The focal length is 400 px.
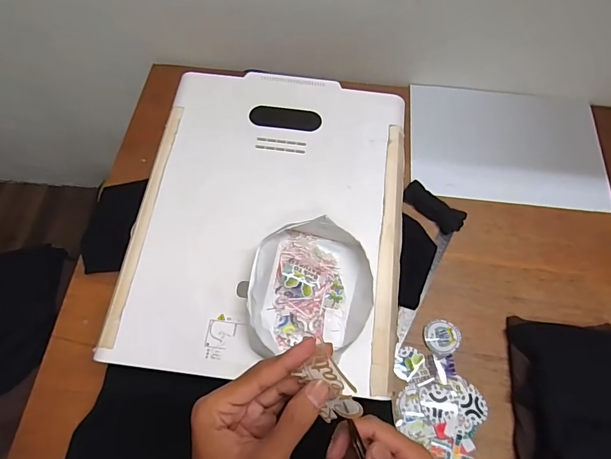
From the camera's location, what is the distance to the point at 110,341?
0.549 m

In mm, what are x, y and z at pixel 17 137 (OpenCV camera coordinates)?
(-1309, -417, 1824)

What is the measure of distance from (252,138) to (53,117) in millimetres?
1573

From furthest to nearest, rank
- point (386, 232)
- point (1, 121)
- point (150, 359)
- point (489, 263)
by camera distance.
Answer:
point (1, 121)
point (489, 263)
point (386, 232)
point (150, 359)

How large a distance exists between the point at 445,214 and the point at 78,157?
1699 millimetres

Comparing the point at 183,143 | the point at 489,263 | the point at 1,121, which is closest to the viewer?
the point at 183,143

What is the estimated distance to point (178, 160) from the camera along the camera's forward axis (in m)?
0.654

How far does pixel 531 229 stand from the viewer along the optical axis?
2.590ft

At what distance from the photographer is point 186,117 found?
68.9 cm

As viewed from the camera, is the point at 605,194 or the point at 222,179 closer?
the point at 222,179

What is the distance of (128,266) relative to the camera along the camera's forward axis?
58.8cm

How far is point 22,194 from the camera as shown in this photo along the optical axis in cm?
176.3

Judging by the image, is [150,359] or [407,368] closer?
[150,359]

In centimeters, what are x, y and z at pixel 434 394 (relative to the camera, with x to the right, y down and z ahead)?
(21.6, 27.5, 67.0)

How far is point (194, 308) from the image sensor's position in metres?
0.561

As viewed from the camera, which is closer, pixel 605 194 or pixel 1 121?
pixel 605 194

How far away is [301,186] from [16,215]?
161.4 cm

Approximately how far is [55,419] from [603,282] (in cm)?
99.0

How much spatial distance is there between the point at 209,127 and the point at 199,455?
1.735 feet

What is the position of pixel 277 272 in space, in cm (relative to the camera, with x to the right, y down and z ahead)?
(-4.0, 6.1, 57.1)

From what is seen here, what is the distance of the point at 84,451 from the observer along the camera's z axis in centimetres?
62.1

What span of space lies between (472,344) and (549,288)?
0.190 meters

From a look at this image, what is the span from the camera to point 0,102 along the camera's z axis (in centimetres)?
178.4
